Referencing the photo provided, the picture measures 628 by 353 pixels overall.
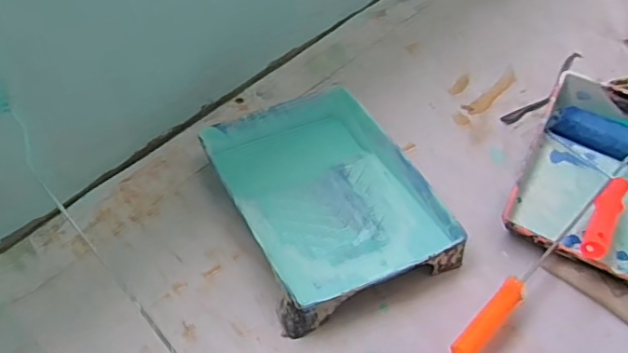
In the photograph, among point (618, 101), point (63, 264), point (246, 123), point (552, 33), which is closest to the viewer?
point (63, 264)

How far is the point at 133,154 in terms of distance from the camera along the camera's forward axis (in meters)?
0.867

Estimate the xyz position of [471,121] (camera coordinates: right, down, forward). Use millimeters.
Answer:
(262, -92, 999)

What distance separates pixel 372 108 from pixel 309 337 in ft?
1.514

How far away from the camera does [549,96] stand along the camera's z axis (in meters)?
0.963

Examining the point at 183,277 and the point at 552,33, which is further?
the point at 552,33

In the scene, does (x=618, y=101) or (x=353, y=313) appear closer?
(x=353, y=313)

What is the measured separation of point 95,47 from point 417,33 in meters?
0.650

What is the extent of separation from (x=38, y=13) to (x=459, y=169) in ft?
2.146

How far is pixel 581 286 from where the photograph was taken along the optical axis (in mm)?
810

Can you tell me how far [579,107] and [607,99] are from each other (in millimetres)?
42

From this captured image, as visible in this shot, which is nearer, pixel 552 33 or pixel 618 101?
pixel 618 101

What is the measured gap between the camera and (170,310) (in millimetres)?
728

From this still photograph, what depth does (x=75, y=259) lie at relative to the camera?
0.749m

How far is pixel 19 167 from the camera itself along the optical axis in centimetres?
66.2

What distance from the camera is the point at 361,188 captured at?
2.818 ft

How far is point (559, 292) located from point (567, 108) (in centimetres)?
34.2

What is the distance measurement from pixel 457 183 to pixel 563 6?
0.517 m

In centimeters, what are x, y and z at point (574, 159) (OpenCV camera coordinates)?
(39.9, -2.4, 93.0)

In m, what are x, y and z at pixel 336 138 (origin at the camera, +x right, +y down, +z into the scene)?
(0.032, -0.060, 0.913)

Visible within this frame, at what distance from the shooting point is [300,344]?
2.349 ft

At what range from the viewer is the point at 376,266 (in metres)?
0.769

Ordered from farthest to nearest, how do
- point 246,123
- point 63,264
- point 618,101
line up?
point 618,101, point 246,123, point 63,264
